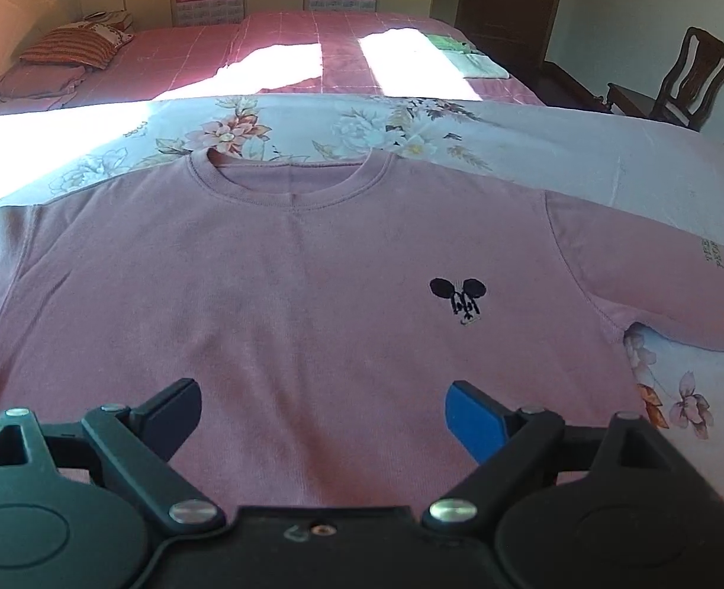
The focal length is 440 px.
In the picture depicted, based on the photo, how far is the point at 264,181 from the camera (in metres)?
0.401

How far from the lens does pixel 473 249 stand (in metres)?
0.370

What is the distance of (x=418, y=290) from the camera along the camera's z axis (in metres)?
0.336

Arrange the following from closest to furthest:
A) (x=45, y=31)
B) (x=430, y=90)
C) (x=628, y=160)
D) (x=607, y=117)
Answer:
(x=628, y=160) → (x=607, y=117) → (x=430, y=90) → (x=45, y=31)

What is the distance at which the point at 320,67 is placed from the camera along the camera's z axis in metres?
1.220

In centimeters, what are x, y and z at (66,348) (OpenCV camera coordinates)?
(-21.3, 4.1, 26.5)

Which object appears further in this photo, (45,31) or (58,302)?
(45,31)

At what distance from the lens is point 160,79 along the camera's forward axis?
4.115ft

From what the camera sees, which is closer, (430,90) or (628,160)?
(628,160)

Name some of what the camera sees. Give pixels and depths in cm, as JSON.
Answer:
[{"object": "pink sweater", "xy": [289, 306], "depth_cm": 31.3}, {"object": "small black mouse emblem", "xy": [459, 298], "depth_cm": 33.5}]

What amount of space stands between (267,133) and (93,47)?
1.516 m

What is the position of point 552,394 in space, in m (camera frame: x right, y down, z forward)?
(0.135, 0.070, 0.285)

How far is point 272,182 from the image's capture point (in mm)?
402

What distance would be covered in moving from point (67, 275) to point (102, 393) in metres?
0.125

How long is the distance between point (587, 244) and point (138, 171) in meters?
0.458

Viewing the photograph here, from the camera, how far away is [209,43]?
1489 millimetres

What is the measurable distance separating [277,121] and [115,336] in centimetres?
31.9

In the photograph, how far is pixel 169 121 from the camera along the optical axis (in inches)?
18.55
